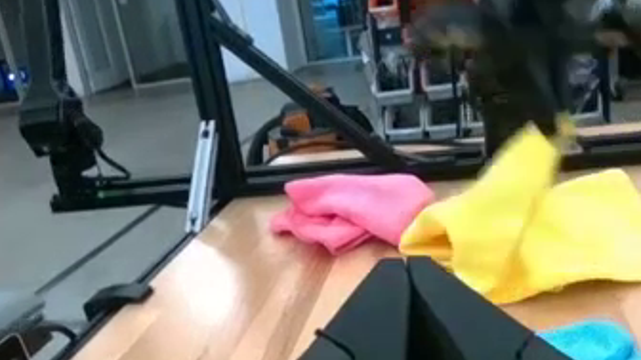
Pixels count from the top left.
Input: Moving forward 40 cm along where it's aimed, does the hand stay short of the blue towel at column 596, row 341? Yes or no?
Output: no
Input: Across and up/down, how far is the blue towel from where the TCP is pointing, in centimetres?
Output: right: 13.2 cm, down: 15.4 cm
